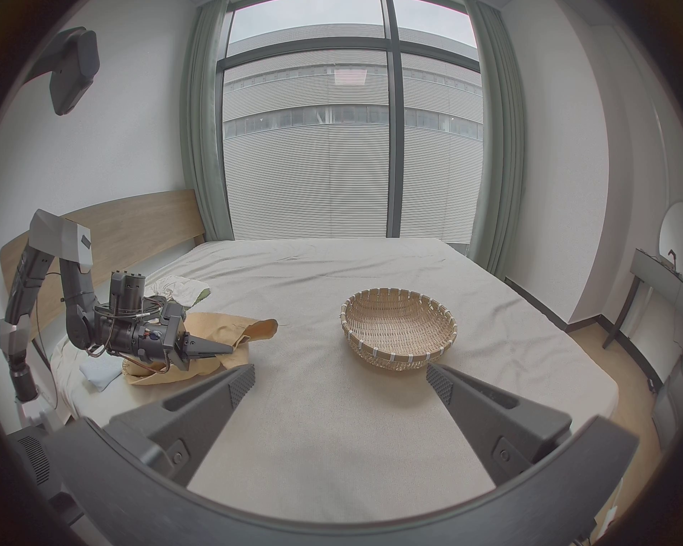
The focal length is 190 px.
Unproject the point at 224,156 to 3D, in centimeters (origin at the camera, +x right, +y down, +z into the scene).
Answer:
(-97.7, -98.1, 124.4)

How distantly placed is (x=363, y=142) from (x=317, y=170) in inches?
16.34

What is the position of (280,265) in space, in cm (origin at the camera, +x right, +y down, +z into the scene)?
(-30.1, -3.7, 89.2)

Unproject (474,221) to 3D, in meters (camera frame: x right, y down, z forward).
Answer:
(1.064, -0.410, 1.268)

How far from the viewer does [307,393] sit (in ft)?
1.041

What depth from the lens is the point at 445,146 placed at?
1.109 m

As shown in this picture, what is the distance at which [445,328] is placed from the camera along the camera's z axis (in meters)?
0.398

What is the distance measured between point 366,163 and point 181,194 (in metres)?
1.455

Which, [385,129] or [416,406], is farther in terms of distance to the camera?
[385,129]

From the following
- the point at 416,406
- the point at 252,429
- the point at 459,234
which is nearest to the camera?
the point at 252,429

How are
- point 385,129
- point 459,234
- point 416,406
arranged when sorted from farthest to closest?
1. point 459,234
2. point 385,129
3. point 416,406

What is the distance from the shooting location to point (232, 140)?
1.197 m

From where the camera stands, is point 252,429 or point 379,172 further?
point 379,172

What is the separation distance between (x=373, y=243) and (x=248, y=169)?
116.6 centimetres

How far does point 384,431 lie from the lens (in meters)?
0.245

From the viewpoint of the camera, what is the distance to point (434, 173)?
120.1 cm

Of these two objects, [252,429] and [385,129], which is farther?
[385,129]

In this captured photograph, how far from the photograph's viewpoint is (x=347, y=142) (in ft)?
4.037

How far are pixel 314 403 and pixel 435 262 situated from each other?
866 millimetres

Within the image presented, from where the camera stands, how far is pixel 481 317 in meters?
0.488

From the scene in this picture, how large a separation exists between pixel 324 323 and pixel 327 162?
1255 mm

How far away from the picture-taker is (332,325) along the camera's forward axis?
0.500 meters

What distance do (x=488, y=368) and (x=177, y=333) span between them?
1.923ft
